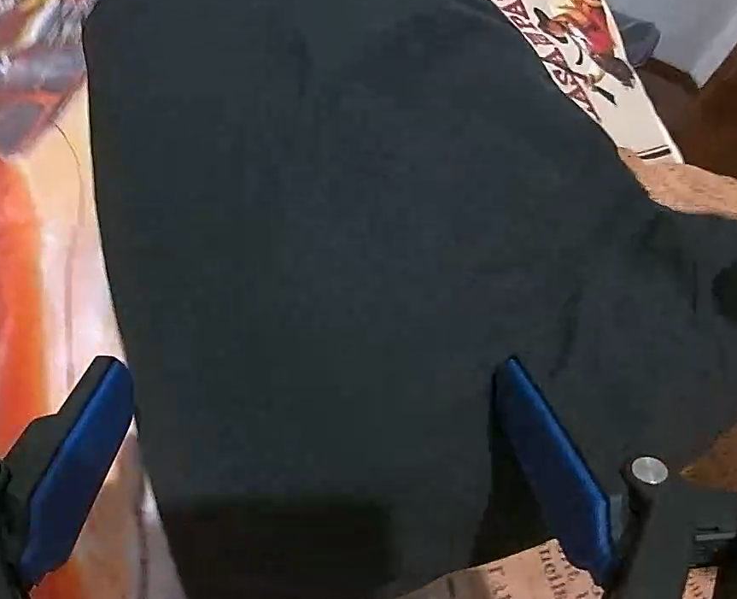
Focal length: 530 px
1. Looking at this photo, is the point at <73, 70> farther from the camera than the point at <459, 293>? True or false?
True
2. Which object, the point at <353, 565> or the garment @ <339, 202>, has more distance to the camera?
The garment @ <339, 202>
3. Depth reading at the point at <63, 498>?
74 millimeters
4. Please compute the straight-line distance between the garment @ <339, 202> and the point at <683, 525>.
114 millimeters
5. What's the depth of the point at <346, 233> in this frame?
139 millimeters
